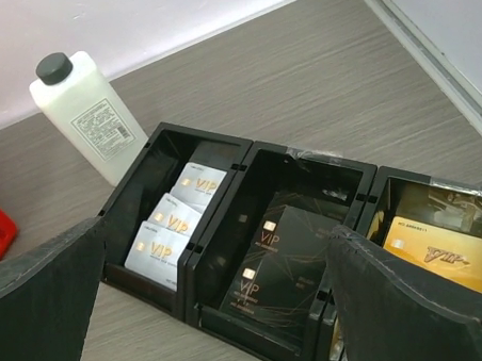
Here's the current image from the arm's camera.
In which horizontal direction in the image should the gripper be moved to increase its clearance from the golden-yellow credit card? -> left
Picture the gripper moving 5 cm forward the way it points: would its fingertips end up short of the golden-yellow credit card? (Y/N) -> Y.
